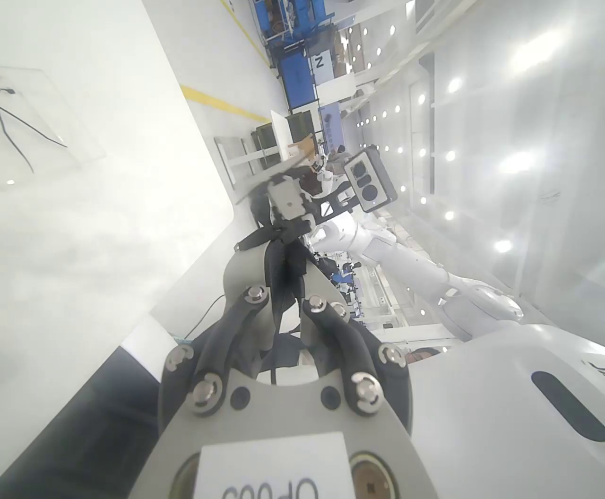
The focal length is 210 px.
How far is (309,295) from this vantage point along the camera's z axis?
0.098 m

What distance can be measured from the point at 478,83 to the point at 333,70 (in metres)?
3.210

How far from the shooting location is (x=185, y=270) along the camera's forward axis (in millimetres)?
431

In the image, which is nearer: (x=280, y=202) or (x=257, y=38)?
(x=280, y=202)

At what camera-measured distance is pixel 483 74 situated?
379.6 centimetres

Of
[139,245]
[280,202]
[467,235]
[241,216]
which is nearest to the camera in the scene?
[280,202]

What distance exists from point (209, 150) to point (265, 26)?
172.19 inches

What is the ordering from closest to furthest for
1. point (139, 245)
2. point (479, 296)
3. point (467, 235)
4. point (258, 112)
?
point (139, 245), point (479, 296), point (258, 112), point (467, 235)

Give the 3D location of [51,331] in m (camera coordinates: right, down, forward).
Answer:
(-0.260, 0.091, 0.229)

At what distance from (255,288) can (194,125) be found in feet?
1.986

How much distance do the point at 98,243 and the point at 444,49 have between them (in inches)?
264.01

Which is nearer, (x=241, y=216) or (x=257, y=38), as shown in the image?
(x=241, y=216)

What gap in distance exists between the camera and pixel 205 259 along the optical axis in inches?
60.99

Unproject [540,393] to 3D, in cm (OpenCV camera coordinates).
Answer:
(30.6, 17.8, 25.8)

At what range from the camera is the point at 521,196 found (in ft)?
12.095

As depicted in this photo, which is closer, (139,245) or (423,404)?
(423,404)

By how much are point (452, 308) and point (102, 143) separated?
2.366ft

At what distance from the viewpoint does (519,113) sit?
345.4 centimetres

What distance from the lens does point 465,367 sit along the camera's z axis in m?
0.317

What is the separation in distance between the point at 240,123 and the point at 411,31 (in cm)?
506.8

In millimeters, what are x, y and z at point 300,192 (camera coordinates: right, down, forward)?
(8, -48, 182)

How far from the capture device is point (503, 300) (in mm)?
435

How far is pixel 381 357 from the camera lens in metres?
0.072
